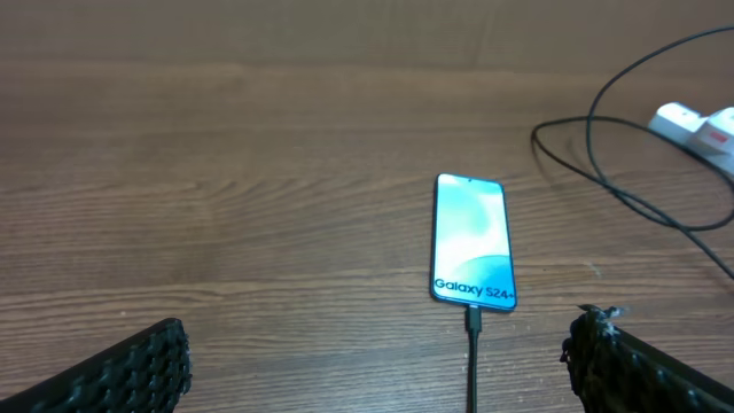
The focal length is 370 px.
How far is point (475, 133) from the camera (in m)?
0.497
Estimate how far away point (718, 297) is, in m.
0.357
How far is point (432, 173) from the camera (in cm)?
43.6
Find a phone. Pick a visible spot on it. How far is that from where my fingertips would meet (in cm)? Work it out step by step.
Where the fingertips would meet: at (363, 339), depth: about 9.5 cm
Phone: at (473, 274), depth: about 33.9 cm
Ahead = object depth - fingertip depth = 33.9 - 9.5 = 24.4 cm
Right of the fingertips: about 9.7 cm
Down from the fingertips: about 2.8 cm
Distance = sqrt(ahead^2 + right^2 + down^2) = sqrt(24.4^2 + 9.7^2 + 2.8^2) = 26.4 cm
